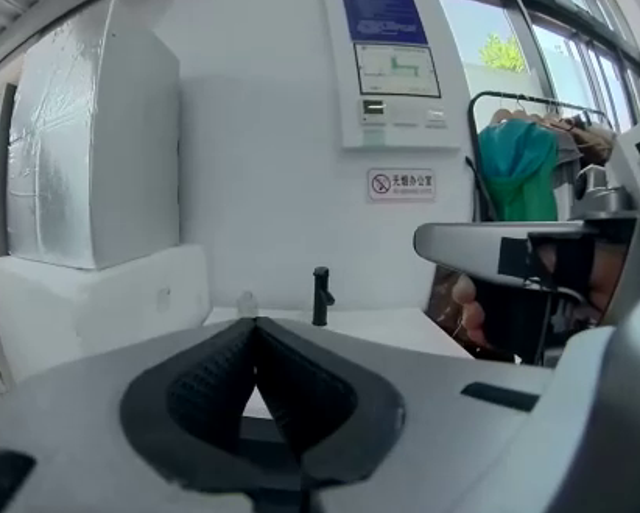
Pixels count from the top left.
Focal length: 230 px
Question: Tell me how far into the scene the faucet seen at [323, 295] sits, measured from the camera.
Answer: Approx. 71.2 cm

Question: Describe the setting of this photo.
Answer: It is an indoor room with a white wall, windows and a clothes rack on the right.

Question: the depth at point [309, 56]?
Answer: Approx. 66.9 cm

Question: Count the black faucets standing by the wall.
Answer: One faucet.

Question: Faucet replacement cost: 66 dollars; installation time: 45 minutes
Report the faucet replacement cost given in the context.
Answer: The faucet replacement cost is 66 dollars.

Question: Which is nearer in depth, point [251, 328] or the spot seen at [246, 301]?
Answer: Point [251, 328]

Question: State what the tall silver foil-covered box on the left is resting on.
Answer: The silver foil-covered box is resting on a white block-like object.

